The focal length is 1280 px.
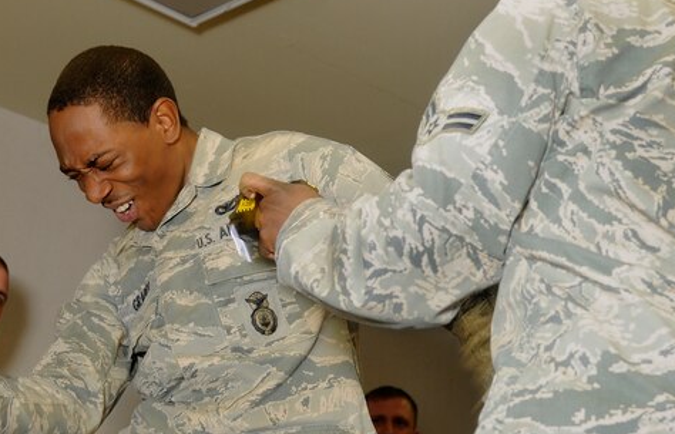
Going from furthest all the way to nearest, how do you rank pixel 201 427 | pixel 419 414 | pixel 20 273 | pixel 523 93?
pixel 419 414, pixel 20 273, pixel 201 427, pixel 523 93

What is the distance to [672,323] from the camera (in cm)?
127

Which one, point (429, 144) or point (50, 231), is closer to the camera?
point (429, 144)

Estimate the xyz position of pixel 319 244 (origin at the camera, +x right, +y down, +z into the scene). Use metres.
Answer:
(-0.02, 0.03, 1.47)

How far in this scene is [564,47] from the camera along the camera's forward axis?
1364 mm

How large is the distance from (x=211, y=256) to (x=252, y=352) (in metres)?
0.19

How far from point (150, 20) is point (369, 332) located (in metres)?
2.86

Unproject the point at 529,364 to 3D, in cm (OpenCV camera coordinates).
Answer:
(19, 15, 130)

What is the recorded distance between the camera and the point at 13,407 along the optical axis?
79.4 inches

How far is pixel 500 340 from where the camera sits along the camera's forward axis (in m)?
1.37

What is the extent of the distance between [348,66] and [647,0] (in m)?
3.12

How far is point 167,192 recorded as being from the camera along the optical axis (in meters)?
2.36

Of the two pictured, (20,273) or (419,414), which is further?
(419,414)

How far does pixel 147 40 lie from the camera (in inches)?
173

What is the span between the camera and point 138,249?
91.3 inches

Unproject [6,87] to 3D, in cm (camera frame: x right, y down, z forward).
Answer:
(-128, -50, 490)

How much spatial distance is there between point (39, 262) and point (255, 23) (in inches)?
57.9

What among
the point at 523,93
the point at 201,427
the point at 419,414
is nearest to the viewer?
the point at 523,93

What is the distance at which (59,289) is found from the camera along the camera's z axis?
5099mm

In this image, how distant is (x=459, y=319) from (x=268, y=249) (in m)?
0.28

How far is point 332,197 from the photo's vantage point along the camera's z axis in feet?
6.86

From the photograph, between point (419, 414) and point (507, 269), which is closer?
point (507, 269)

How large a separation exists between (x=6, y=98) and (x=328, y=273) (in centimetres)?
383
